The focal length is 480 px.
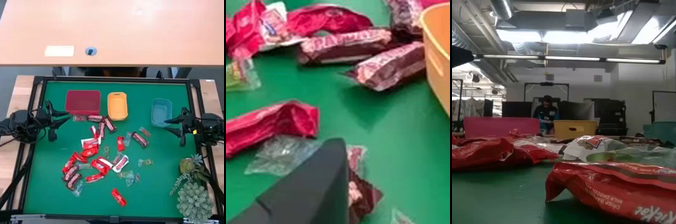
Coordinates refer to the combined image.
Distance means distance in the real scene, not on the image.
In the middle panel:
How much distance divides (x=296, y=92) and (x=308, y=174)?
12.09 inches

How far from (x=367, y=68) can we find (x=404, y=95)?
0.036 metres

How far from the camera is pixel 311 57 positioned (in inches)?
16.08

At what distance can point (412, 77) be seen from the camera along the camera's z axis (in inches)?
15.64

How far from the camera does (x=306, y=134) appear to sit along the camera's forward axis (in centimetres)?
33.2

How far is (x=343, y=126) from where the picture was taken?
0.353 meters

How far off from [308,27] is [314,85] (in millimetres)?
72

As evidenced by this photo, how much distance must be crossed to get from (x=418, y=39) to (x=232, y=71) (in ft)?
0.544

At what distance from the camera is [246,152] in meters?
0.335

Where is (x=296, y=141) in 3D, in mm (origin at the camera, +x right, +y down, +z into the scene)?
(-28, 20, 334)

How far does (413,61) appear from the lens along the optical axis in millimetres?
389

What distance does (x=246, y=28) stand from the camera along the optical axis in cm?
43.9

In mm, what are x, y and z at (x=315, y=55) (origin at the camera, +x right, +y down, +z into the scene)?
(-18, -48, 409)

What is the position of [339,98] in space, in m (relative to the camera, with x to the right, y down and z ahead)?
(0.002, -0.011, 0.380)

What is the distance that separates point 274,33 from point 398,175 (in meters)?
0.190

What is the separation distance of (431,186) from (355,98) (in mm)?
107

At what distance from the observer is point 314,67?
41.9 centimetres

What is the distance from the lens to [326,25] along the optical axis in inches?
17.62
